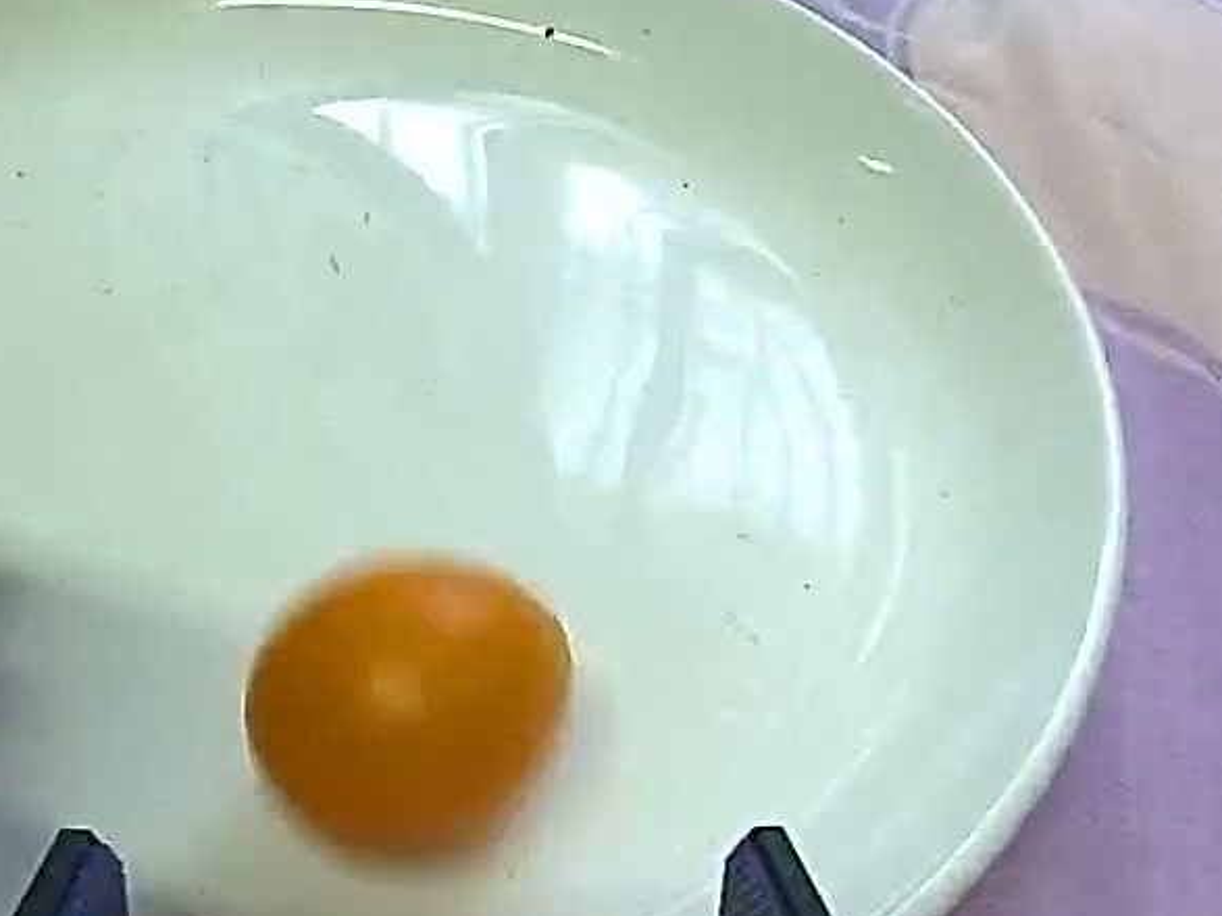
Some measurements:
Of the two, the plate and the orange fruit at [402, 706], the farther is the plate.
The estimated width of the orange fruit at [402, 706] is 3.4 cm.
The direct distance between the plate at [275, 236] and the orange fruit at [402, 706] works out to 11.9 cm.
